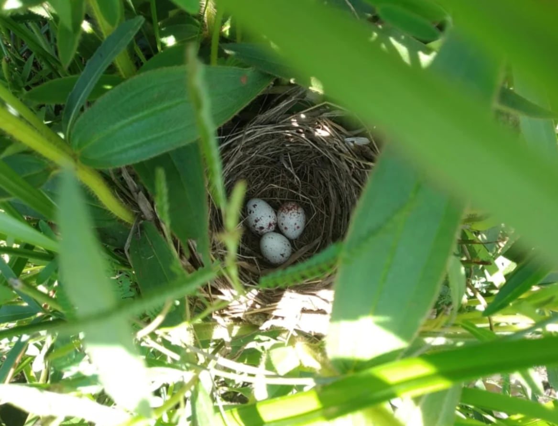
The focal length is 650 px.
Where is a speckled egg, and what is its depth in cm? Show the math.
Location: (291, 220)
Edges: (289, 202), (293, 239)
Span in the image = √((293 − 289)² + (239 − 202)²) = 37 px
Real span ≈ 1.8 cm
Distance from the camera = focal length × real span / span in the image = 650 × 1.8 / 37 = 31.6 cm
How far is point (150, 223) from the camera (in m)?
0.22
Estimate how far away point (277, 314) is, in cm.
24.1
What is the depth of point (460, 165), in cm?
12.0
